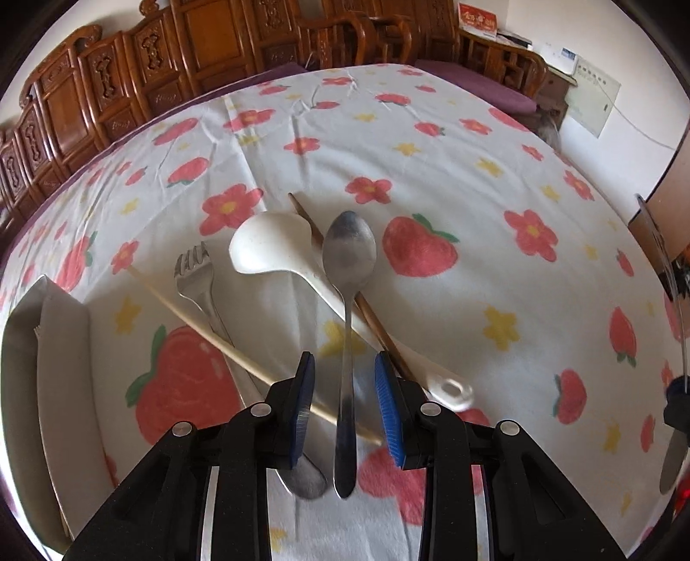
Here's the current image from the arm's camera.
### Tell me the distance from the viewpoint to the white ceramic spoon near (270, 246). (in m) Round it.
0.14 m

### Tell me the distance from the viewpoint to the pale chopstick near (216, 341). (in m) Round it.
0.13 m

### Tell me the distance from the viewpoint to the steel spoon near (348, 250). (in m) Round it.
0.14 m

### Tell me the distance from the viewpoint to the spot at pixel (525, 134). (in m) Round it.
0.27 m

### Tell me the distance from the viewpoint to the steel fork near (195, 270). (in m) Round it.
0.15 m

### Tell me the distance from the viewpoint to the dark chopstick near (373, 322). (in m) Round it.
0.13 m

